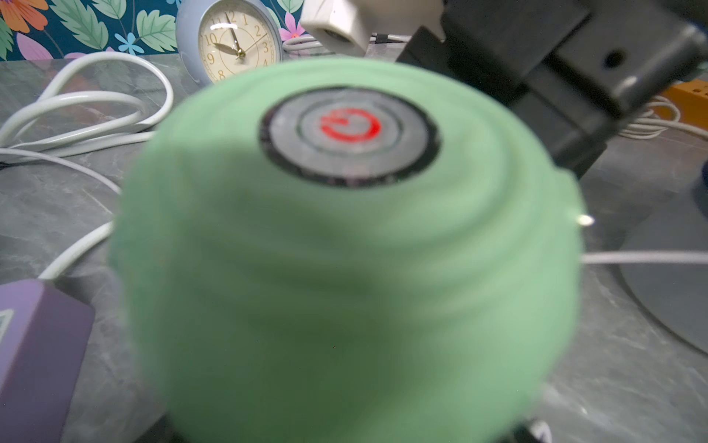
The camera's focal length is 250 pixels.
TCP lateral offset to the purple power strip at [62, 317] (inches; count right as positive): -5
